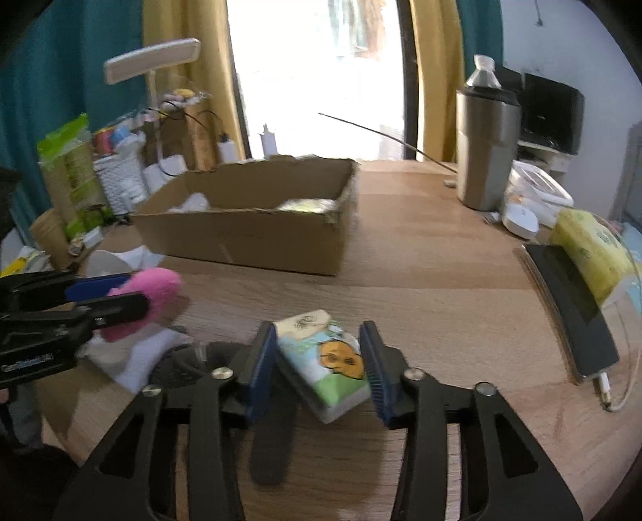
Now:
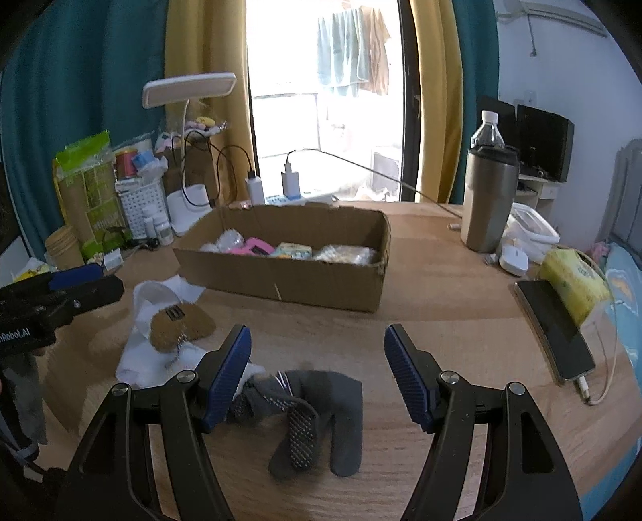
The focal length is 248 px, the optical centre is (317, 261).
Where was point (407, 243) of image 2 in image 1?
[393, 200]
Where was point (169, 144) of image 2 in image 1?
[148, 119]
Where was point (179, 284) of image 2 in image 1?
[141, 253]
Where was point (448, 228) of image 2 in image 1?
[443, 184]
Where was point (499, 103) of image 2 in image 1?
[505, 70]
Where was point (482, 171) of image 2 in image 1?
[476, 112]
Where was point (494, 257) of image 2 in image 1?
[496, 215]
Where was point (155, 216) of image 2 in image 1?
[131, 189]
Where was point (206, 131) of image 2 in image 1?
[183, 102]
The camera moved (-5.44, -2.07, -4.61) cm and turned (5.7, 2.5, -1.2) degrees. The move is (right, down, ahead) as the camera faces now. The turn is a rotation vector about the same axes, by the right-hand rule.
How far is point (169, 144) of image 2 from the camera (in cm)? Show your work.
Same point in image 1: (148, 119)
Lens distortion: too large to triangulate
Estimated depth ~ 46.2 cm
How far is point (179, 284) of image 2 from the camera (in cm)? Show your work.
Same point in image 1: (141, 253)
Lens distortion: too large to triangulate
Estimated depth ~ 31.0 cm
